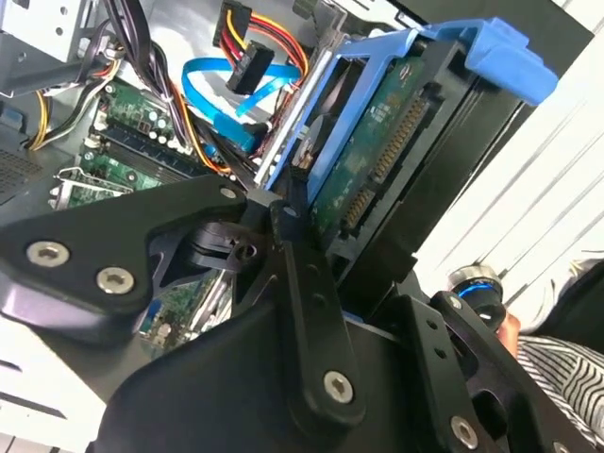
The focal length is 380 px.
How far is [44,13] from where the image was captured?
0.581 feet

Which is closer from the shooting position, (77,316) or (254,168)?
(77,316)

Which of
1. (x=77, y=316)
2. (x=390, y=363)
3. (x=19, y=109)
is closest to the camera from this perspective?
(x=77, y=316)

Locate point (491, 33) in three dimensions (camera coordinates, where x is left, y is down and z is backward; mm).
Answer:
(-43, -43, -84)

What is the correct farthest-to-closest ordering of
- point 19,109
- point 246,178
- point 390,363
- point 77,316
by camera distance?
point 19,109, point 246,178, point 390,363, point 77,316

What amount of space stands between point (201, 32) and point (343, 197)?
11.12 inches

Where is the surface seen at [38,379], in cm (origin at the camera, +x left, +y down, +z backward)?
(4.6, 2.7, -6.5)

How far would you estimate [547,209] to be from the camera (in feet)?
1.359

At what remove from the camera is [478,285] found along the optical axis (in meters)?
0.433

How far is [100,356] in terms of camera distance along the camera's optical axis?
0.064 meters

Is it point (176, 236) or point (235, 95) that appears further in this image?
point (235, 95)

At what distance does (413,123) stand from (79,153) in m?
0.368

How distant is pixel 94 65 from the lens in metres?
0.290

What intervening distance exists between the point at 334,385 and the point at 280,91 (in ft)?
0.929

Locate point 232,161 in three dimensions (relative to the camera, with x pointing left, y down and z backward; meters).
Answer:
(0.054, -0.051, -0.302)

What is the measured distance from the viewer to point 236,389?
0.063 meters

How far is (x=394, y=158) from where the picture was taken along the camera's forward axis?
0.337 feet

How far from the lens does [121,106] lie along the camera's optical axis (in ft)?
1.116

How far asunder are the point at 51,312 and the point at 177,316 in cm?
42.5

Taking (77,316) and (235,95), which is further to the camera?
(235,95)

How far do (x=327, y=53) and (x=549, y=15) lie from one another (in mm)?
104

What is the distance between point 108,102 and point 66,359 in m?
0.335

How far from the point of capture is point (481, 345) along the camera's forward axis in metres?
0.103
